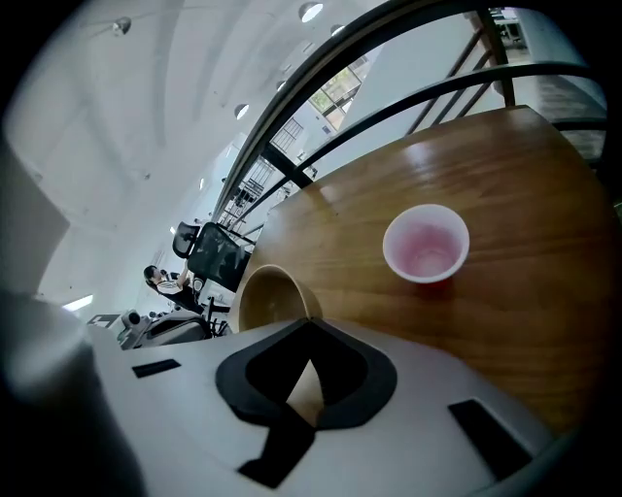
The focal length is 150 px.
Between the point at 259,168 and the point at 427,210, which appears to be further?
the point at 259,168

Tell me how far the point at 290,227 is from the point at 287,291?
364mm

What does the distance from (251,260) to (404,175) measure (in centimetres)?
63.8

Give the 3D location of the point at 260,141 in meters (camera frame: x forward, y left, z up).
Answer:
(0.475, 0.178, 0.403)

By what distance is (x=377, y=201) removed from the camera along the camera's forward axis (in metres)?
0.268

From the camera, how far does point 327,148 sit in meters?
0.479

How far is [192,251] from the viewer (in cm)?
107.2

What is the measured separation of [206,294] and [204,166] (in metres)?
4.207

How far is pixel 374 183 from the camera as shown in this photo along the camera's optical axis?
0.962 feet

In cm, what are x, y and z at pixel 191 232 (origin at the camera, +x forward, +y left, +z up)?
(103.3, 96.0, 11.9)

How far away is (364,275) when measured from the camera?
0.227m

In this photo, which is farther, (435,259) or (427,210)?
(435,259)

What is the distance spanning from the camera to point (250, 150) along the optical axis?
1.714 feet

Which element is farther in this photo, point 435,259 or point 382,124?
point 382,124

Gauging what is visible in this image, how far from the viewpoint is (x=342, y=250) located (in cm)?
28.3

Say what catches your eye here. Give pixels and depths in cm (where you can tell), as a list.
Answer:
- pink cup (425, 245): 15.6 cm
- table (506, 175)
- tan bowl (266, 295): 16.5 cm

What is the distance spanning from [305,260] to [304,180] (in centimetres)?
43.1

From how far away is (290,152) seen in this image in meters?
4.833
